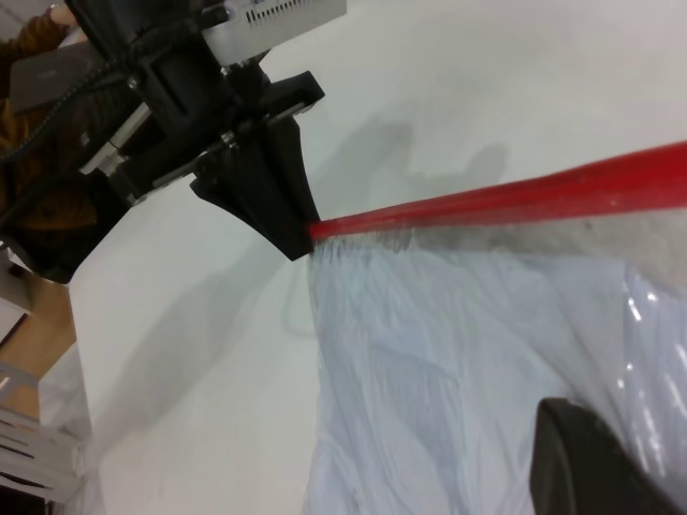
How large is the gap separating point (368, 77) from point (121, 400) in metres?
0.368

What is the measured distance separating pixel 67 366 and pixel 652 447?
1.407 metres

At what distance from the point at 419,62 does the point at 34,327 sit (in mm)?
2339

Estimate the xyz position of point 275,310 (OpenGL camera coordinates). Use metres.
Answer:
(-0.049, -0.038, -0.514)

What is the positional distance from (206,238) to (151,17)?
14.10 inches

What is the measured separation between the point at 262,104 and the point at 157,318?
1.185ft

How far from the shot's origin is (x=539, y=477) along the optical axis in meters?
0.117

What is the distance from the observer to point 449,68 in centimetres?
52.4

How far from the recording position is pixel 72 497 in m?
1.092

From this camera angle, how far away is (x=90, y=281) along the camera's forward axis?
2.493 ft

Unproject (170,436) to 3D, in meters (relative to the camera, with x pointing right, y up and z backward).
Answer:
(-0.133, -0.138, -0.523)

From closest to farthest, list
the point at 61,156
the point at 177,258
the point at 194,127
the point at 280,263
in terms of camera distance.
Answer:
1. the point at 194,127
2. the point at 280,263
3. the point at 177,258
4. the point at 61,156

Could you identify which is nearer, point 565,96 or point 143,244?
point 565,96

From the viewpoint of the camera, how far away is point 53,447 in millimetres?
1131

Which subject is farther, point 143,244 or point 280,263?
point 143,244

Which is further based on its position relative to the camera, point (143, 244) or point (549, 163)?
point (143, 244)

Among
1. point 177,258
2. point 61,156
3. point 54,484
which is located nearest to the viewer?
point 177,258

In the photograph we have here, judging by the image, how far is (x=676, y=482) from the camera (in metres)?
0.104

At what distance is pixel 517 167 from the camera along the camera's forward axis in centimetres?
42.5

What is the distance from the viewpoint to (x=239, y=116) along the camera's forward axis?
1.022 feet

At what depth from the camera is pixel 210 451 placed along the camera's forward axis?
0.484m

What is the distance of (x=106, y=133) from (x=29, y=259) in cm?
64.8

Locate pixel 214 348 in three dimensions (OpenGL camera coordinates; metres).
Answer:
(-0.103, -0.071, -0.543)
